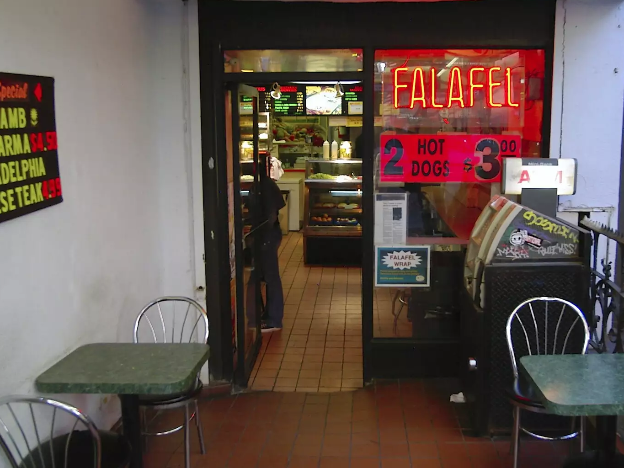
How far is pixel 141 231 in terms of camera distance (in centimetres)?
446

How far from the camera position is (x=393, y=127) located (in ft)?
16.2

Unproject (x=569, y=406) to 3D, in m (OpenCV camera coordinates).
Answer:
(1.05, 0.70, 2.62)

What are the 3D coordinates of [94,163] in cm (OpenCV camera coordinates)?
(-127, -41, 374)

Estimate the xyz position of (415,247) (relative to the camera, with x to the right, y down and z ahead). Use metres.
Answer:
(0.81, 0.11, 5.04)

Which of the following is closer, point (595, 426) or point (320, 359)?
point (595, 426)

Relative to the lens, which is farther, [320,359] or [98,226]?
[320,359]

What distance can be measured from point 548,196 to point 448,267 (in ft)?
3.24

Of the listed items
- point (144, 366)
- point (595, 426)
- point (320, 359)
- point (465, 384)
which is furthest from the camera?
point (320, 359)

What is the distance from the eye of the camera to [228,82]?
482cm

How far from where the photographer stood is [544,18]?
4607 mm

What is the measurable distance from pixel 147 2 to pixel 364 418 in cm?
336

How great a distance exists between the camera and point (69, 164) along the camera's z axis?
3.41 metres

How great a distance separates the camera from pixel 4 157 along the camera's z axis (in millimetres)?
2749

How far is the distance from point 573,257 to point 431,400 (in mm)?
1517

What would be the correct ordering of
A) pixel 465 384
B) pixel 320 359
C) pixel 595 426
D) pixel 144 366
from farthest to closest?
pixel 320 359
pixel 465 384
pixel 595 426
pixel 144 366

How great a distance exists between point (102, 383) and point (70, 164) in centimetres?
122

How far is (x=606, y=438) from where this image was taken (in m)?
2.97

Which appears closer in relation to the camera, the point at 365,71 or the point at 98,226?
the point at 98,226

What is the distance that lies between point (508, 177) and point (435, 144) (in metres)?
0.62

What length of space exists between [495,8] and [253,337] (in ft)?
11.2

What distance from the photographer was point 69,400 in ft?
11.3

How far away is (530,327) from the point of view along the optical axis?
4.04 meters
